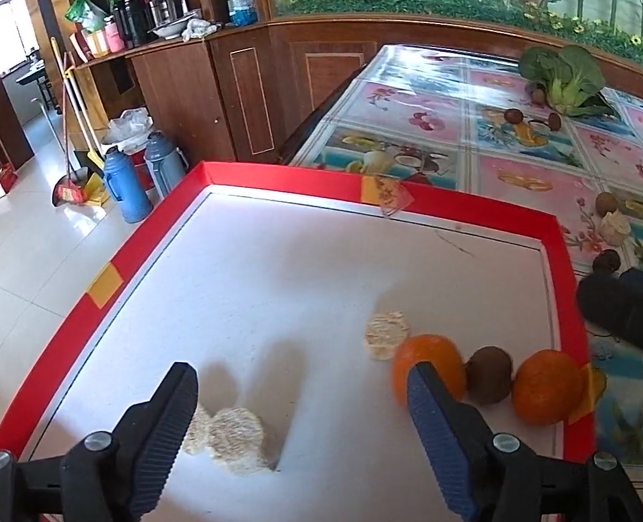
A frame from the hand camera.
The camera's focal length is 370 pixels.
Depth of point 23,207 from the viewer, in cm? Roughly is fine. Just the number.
187
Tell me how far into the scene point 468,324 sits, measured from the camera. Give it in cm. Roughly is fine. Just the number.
19
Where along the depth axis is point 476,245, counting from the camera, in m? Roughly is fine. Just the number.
0.23
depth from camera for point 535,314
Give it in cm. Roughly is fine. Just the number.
19
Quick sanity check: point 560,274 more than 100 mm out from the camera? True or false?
True
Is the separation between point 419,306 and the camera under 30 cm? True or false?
True
